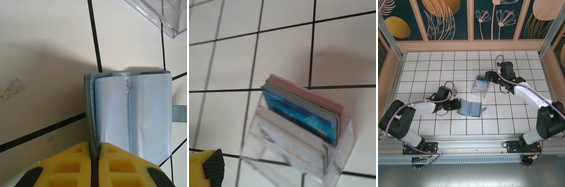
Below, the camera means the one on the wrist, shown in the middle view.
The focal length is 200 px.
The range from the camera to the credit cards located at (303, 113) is 7.5 inches.
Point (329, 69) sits 10.5 inches from the camera.
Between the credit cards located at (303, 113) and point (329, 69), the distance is 3.9 inches.
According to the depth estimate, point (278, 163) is 10.7 inches from the camera.
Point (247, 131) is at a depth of 12.1 inches.
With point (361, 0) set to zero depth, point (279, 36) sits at 2.1 inches.
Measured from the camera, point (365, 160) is 8.7 inches away.
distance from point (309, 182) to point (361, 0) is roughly 9.6 inches
